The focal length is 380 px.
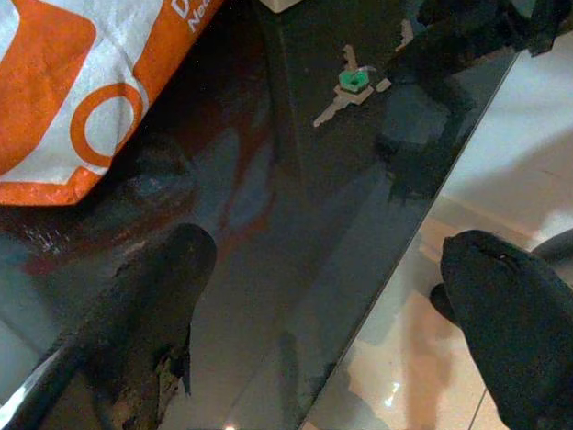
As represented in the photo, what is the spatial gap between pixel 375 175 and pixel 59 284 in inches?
8.62

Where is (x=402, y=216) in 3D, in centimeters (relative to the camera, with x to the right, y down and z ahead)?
(7.4, 0.1, 23.7)

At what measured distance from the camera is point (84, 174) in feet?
0.800

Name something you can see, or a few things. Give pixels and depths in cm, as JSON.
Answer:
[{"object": "green-tagged key", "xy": [352, 83], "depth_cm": 27.6}]

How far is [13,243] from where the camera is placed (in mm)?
258

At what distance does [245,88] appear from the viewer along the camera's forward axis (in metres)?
0.286

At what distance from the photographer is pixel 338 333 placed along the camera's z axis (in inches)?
8.58

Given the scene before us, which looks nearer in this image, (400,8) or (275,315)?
(275,315)

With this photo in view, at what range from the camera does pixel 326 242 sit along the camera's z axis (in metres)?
0.235

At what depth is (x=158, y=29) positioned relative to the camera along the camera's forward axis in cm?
24.1

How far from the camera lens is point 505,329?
2.93 inches

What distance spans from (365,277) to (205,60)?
0.687 ft

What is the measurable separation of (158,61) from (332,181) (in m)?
0.142

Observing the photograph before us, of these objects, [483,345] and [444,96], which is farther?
[444,96]

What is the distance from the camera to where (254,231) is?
0.243 meters

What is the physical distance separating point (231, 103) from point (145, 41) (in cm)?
7.1

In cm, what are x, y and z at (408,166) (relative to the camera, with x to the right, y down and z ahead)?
(8.1, -3.2, 24.9)

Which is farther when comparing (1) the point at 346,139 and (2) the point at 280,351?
(1) the point at 346,139
